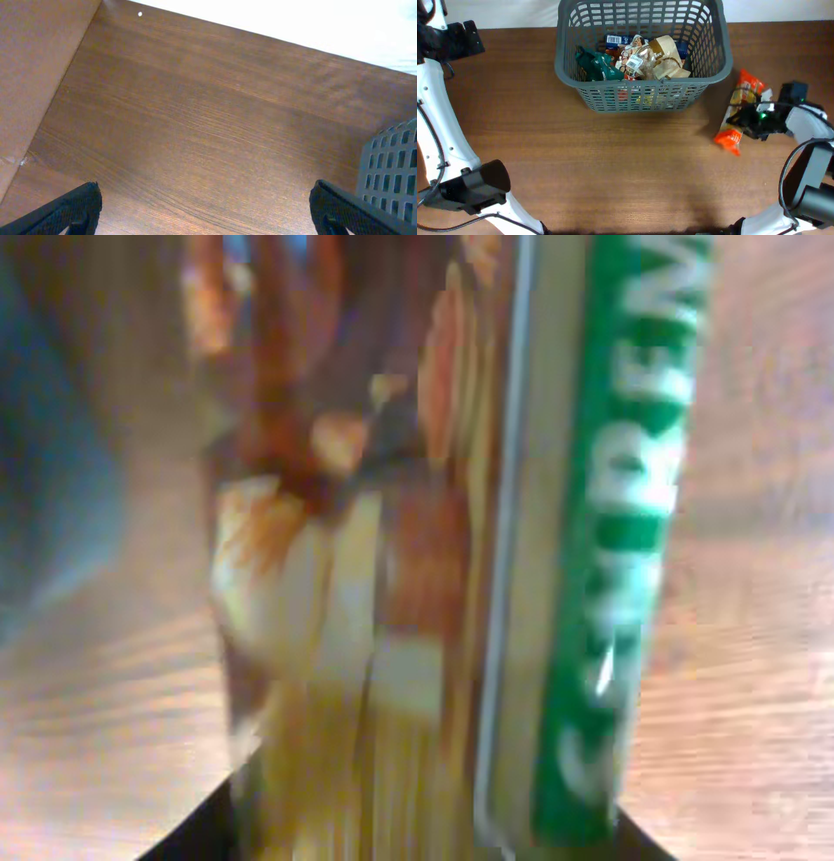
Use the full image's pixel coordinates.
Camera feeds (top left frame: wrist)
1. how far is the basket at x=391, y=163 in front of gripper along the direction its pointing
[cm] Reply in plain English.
Estimated 18.2 cm.
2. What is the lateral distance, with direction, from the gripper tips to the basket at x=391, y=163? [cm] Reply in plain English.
27.4 cm right or so.
